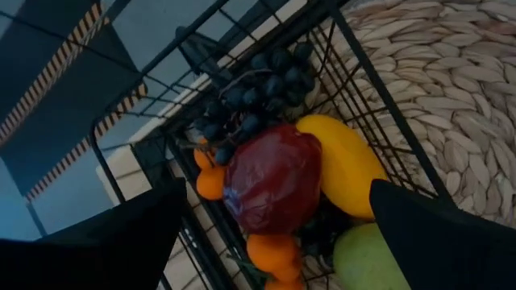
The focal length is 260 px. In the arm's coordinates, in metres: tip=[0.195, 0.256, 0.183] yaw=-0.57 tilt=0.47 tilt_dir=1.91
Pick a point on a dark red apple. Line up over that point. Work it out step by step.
Dark red apple: at (272, 179)
Going straight down, the gripper lands at: (317, 166)
Gap right in the picture ≈ -0.028 m
Gap up in the picture ≈ -0.007 m
Picture right, in the arm's axes = (cos(yaw), sin(yaw)) = (cos(-0.57), sin(-0.57)) = (0.842, -0.540)
Picture up, in the arm's axes = (-sin(yaw), cos(yaw)) = (0.540, 0.842)
Move = gap right × picture right + gap up × picture up = -0.028 × (0.842, -0.540) + (-0.007) × (0.540, 0.842) = (-0.027, 0.009) m
Goal = tip + move = (0.195, 0.256) + (-0.027, 0.009) = (0.168, 0.265) m
Length of the move = √((-0.027)² + 0.009²) = 0.028 m
Lined up already (within 0.02 m)? 0.028 ≥ 0.02, so no
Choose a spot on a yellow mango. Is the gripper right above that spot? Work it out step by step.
Yellow mango: at (347, 161)
Going straight down, the gripper lands at: (317, 166)
Gap right in the picture ≈ 0.017 m
Gap up in the picture ≈ 0.001 m
Picture right, in the arm's axes = (cos(yaw), sin(yaw)) = (cos(-0.57), sin(-0.57)) = (0.842, -0.540)
Picture up, in the arm's axes = (-sin(yaw), cos(yaw)) = (0.540, 0.842)
Move = gap right × picture right + gap up × picture up = 0.017 × (0.842, -0.540) + 0.001 × (0.540, 0.842) = (0.015, -0.008) m
Goal = tip + move = (0.195, 0.256) + (0.015, -0.008) = (0.210, 0.248) m
Length of the move = √(0.015² + (-0.008)²) = 0.017 m
Lined up (within 0.02 m)? 0.017 < 0.02, so yes
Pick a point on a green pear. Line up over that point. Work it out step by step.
Green pear: at (372, 259)
Going straight down, the gripper lands at: (317, 166)
Gap right in the picture ≈ 0.039 m
Gap up in the picture ≈ -0.064 m
Picture right, in the arm's axes = (cos(yaw), sin(yaw)) = (cos(-0.57), sin(-0.57)) = (0.842, -0.540)
Picture up, in the arm's axes = (-sin(yaw), cos(yaw)) = (0.540, 0.842)
Move = gap right × picture right + gap up × picture up = 0.039 × (0.842, -0.540) + (-0.064) × (0.540, 0.842) = (-0.002, -0.075) m
Goal = tip + move = (0.195, 0.256) + (-0.002, -0.075) = (0.193, 0.181) m
Length of the move = √((-0.002)² + (-0.075)²) = 0.075 m
Lined up already (within 0.02 m)? 0.075 ≥ 0.02, so no
